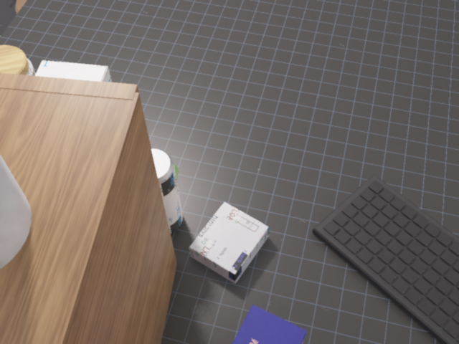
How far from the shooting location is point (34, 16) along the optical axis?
102.7 cm

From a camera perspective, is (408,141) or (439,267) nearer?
(439,267)

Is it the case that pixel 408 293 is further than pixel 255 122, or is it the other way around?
pixel 255 122

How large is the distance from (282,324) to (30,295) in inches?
12.78

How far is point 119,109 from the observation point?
455 mm

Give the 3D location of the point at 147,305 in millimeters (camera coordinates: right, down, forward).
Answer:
(-86, 140, 580)

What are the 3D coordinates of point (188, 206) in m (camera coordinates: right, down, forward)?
(-0.057, 0.048, 0.788)

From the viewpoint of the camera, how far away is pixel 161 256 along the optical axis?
0.629 m

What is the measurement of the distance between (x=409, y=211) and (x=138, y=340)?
40.9 cm

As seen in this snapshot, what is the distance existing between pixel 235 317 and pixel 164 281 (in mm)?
105

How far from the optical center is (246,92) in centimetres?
91.0

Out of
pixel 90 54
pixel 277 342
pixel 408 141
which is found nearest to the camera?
pixel 277 342

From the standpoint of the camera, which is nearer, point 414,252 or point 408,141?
point 414,252

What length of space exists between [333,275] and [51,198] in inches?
16.93

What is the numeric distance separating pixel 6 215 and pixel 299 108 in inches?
23.76

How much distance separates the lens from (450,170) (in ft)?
2.675

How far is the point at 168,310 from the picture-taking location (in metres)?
0.701

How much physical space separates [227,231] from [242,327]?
6.04 inches

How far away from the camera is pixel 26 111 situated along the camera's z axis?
0.455 meters

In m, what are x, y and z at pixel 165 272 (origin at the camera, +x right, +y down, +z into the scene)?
(-0.076, 0.120, 0.660)

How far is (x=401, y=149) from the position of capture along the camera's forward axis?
2.751 feet

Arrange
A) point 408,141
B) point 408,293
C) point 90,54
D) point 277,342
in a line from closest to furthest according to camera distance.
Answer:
point 277,342 → point 408,293 → point 408,141 → point 90,54

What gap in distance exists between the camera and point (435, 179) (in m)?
0.806
